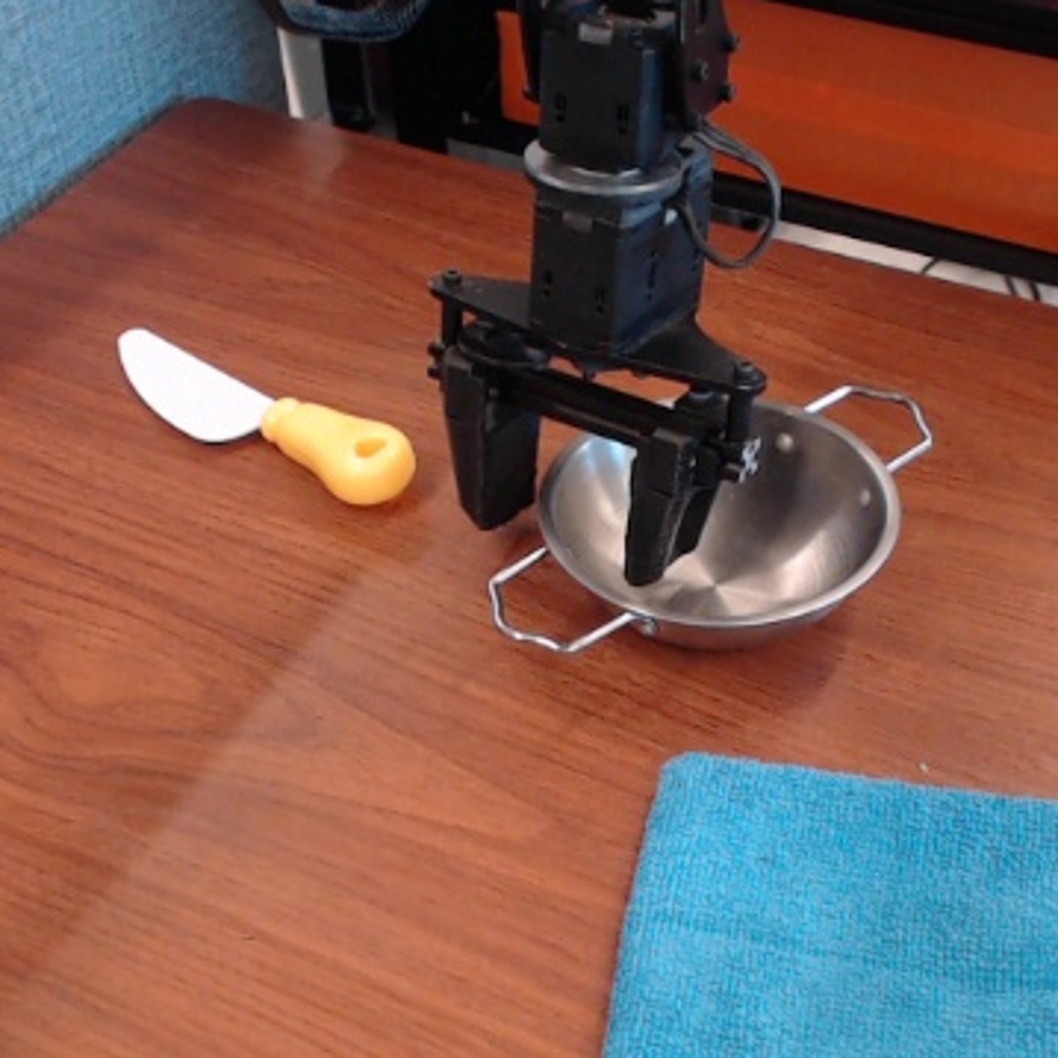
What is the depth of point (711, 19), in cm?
43.1
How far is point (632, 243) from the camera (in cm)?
44.9
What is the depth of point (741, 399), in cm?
46.0
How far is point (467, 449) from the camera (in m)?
0.504
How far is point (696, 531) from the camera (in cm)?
50.3
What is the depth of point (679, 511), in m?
0.475
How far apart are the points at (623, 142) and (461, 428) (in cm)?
9.9
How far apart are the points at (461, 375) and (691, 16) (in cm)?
11.9
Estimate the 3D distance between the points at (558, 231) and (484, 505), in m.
0.089
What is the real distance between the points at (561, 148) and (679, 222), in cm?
4.1
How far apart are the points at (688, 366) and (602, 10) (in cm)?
8.8
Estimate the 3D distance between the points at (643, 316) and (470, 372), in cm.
5.2
